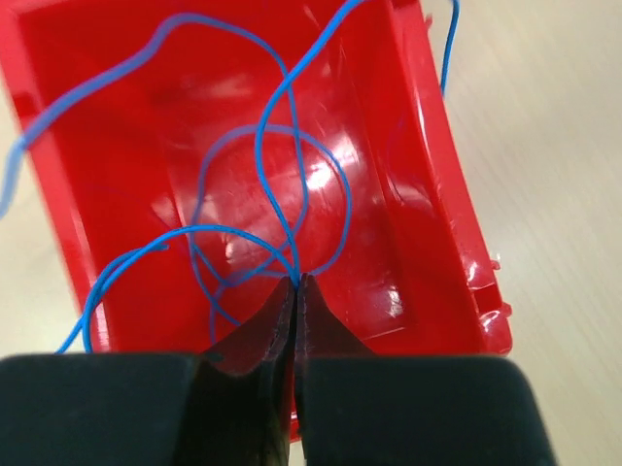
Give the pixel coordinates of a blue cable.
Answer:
[300,163]

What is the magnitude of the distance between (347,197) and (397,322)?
6.6 cm

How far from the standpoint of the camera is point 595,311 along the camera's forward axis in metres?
0.191

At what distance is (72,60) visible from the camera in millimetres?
130

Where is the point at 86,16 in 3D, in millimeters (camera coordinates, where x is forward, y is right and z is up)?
(122, -73, 71)

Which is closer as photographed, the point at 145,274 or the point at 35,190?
the point at 145,274

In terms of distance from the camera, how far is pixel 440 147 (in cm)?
11.9

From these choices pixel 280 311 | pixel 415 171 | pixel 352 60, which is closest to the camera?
pixel 280 311

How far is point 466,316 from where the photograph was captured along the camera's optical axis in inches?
4.97

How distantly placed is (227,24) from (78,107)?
0.207 feet

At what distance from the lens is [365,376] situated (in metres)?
0.033

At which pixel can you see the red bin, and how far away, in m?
(458, 243), 0.118 m

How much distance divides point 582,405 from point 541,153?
0.425 feet

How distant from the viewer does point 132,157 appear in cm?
15.2

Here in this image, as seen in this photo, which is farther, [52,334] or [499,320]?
[52,334]

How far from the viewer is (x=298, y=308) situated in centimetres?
10.9

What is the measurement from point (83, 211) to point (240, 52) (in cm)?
9.6

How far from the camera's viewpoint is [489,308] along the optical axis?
0.387 ft

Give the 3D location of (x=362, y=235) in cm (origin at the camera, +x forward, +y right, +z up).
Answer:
(18.6, 2.4, 0.0)
